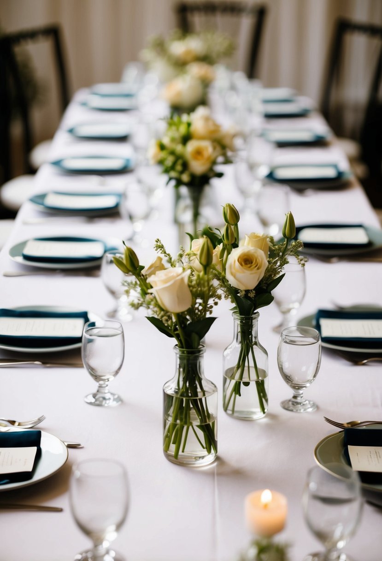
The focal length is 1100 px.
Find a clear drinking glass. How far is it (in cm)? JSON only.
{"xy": [102, 358], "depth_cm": 166.9}
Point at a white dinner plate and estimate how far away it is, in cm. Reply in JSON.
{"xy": [57, 264], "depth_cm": 219.3}
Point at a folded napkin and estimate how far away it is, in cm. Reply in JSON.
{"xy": [332, 236], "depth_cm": 233.7}
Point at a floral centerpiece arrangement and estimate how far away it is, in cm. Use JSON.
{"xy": [188, 327], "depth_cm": 152.6}
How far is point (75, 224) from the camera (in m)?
2.489
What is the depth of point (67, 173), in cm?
290.5
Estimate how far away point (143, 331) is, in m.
1.946
